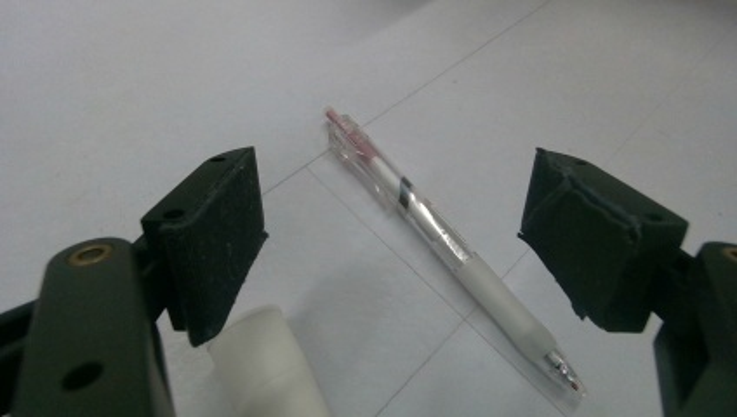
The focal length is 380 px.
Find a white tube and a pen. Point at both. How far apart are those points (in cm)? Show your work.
White tube: at (261, 367), depth ≈ 10.4 cm
Pen: at (351, 145), depth ≈ 16.9 cm
Offset across the image ≈ 7.6 cm
Depth offset = 16.9 − 10.4 = 6.5 cm
Distance = √(offset across the image² + depth offset²) = √(7.6² + 6.5²) = 10.0 cm
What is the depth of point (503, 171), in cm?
16.8
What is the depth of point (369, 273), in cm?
14.1
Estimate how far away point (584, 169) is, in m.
0.090
